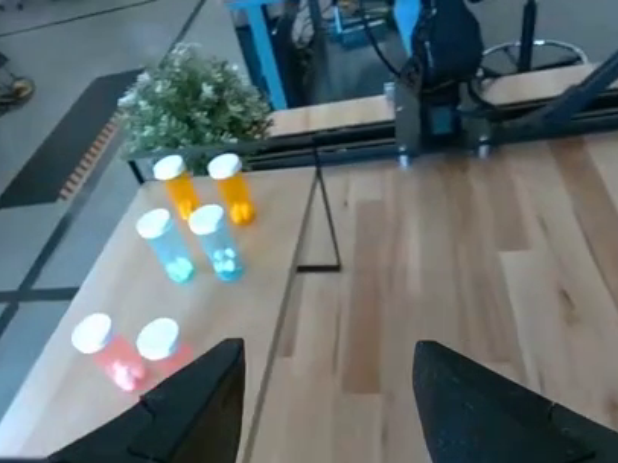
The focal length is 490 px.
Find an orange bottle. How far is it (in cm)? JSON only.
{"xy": [224, 165], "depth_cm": 41.4}
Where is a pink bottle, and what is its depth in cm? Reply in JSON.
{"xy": [96, 340], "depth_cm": 31.0}
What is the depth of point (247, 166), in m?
0.603
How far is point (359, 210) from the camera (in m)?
0.657
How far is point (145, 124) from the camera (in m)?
0.582
